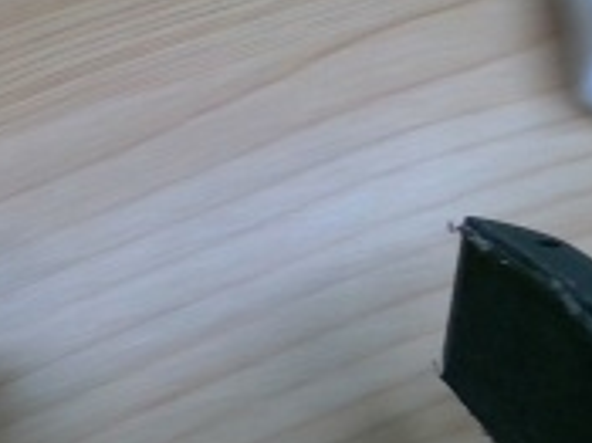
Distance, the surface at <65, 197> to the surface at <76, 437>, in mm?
approximately 41 millimetres
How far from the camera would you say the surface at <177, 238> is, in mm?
approximately 123 millimetres
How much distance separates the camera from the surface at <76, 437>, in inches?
approximately 4.1 inches
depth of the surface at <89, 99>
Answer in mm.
approximately 132 millimetres
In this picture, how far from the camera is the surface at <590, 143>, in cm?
approximately 15.1 centimetres
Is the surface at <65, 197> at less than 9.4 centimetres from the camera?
no
